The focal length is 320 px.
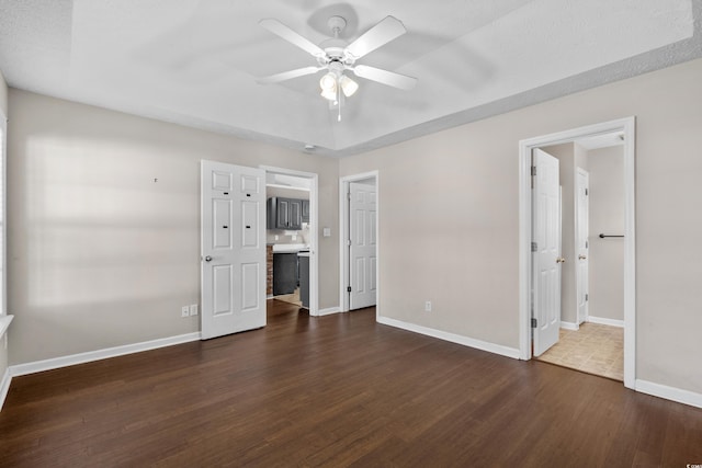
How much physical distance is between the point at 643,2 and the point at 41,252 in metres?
5.22

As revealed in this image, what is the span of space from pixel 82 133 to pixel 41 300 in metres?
1.66

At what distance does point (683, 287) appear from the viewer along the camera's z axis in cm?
240

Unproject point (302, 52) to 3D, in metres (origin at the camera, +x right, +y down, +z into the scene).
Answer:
(-0.47, -1.74, 3.05)

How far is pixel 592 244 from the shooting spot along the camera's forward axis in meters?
4.69

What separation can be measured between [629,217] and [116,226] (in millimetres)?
4790

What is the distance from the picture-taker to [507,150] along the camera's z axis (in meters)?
3.37

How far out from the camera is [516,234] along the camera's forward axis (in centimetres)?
330

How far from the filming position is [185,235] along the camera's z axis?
381cm

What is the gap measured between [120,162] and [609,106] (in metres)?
4.69

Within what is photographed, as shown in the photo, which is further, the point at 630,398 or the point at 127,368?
the point at 127,368

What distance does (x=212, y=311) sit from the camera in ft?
12.9

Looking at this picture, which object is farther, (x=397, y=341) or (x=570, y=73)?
(x=397, y=341)

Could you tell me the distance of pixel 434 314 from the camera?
4031mm

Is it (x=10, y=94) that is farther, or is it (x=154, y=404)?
(x=10, y=94)

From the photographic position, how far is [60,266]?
3072 millimetres

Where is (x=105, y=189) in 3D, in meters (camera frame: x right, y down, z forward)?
(-2.53, -0.46, 3.30)

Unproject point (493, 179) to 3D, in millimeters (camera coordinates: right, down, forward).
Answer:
(1550, -599, 3490)

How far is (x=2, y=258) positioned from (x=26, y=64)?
1601 mm

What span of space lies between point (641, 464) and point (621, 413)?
0.58 meters

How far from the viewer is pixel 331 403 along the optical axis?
2412 mm

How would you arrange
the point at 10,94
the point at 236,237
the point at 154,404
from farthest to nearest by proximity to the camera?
the point at 236,237
the point at 10,94
the point at 154,404

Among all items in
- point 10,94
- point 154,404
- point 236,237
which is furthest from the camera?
point 236,237
